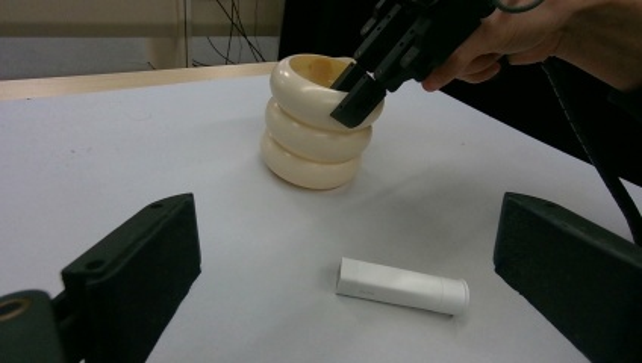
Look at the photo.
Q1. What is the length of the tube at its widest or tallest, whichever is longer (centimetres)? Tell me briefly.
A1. close to 9.1 cm

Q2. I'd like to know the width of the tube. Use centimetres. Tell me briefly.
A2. Best guess: 2.5 cm.

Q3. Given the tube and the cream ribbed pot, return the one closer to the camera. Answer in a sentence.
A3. The tube is in front.

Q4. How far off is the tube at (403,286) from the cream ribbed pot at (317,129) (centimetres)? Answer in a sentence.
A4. My estimate is 14.2 cm.

